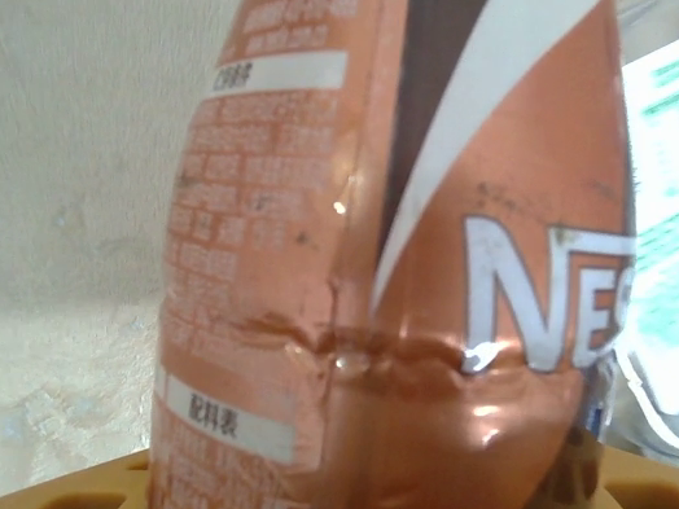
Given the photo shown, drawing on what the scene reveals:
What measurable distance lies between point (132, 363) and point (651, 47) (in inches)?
6.44

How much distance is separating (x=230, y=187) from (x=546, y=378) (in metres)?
0.040

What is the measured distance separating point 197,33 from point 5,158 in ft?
0.206

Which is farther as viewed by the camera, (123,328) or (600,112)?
(123,328)

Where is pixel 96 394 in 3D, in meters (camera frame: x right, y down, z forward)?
(-0.072, 0.041, 0.148)

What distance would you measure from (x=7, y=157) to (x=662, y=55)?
173mm

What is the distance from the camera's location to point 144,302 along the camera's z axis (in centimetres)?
14.9

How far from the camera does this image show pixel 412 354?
1.88 inches

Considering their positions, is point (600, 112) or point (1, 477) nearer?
point (600, 112)

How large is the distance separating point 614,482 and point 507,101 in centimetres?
5.4

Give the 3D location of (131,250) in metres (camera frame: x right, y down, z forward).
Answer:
(-0.060, -0.001, 0.147)

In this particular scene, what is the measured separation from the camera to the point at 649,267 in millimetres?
131

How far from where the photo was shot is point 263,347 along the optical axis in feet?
0.165

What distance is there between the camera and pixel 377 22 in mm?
55

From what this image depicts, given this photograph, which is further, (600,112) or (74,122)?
(74,122)

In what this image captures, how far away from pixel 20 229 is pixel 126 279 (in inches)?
1.21

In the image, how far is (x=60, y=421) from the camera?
0.147 metres

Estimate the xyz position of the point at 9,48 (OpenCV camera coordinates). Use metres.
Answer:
(-0.088, -0.055, 0.137)

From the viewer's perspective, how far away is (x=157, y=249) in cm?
14.8

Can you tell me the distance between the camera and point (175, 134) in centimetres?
14.6

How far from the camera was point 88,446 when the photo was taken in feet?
0.490
